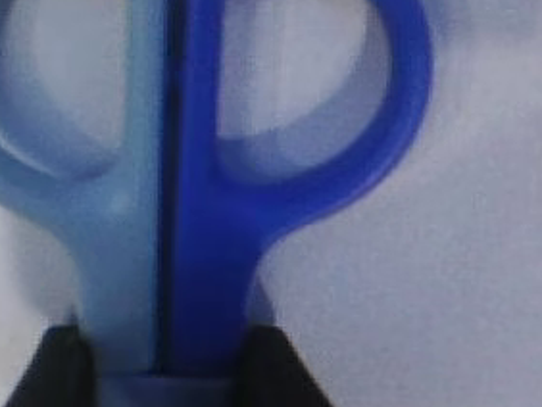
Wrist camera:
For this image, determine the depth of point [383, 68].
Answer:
The camera sees point [383, 68] at a depth of 98 millimetres.
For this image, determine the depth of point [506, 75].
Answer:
The camera sees point [506, 75] at a depth of 104 millimetres.
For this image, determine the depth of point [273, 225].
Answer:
The camera sees point [273, 225] at a depth of 101 millimetres.
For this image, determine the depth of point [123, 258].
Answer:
The camera sees point [123, 258] at a depth of 101 millimetres.
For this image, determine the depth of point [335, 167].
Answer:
The camera sees point [335, 167] at a depth of 99 millimetres.
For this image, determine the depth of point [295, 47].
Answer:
The camera sees point [295, 47] at a depth of 96 millimetres.
